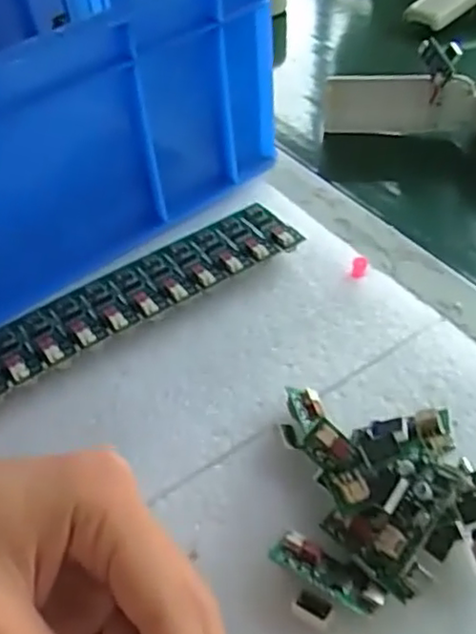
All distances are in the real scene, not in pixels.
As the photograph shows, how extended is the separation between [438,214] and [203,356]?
0.959 feet

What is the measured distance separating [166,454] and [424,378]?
11.3cm

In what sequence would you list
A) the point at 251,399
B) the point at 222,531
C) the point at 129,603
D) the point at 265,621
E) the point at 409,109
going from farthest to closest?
the point at 409,109
the point at 251,399
the point at 222,531
the point at 265,621
the point at 129,603

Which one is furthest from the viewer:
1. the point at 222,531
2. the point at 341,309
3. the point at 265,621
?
the point at 341,309

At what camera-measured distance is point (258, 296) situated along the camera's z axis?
323mm

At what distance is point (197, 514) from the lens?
0.245m

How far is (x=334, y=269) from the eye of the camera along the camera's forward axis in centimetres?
32.8

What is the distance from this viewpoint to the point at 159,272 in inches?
12.84

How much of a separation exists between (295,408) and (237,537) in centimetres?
5.5

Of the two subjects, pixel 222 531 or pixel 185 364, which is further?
pixel 185 364

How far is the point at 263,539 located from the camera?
0.766ft

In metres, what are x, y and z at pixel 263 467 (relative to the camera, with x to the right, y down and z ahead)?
(0.010, 0.058, 0.254)

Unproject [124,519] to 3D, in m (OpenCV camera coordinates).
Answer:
(-0.032, 0.057, 0.184)

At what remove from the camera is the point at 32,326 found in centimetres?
30.8

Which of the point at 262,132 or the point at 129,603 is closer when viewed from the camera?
the point at 129,603

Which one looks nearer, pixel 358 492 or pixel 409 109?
pixel 358 492

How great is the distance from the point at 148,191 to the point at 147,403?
13.3 cm

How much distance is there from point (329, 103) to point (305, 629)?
14.64 inches

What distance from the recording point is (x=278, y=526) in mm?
236

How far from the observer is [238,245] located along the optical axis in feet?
1.093

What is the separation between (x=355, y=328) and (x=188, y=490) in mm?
108

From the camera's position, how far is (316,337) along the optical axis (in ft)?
0.988

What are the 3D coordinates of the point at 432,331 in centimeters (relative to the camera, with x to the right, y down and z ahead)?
(8.9, 0.6, 29.5)
